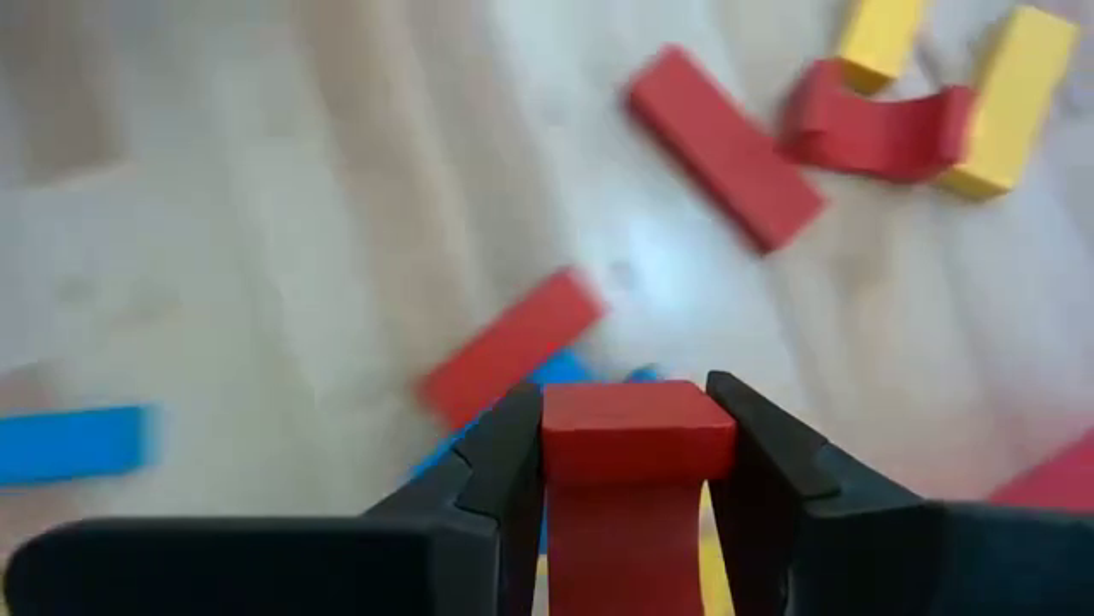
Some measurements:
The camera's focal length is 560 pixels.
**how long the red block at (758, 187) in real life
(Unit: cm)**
Looks like 8.9 cm.

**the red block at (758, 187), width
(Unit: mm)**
About 31 mm across.

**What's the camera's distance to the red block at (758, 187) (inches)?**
Roughly 8.6 in.

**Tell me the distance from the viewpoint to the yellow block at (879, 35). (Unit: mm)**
The depth is 221 mm.

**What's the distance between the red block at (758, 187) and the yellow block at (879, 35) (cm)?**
Looks like 8.1 cm.

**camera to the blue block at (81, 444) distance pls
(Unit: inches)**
Maybe 8.3 in.

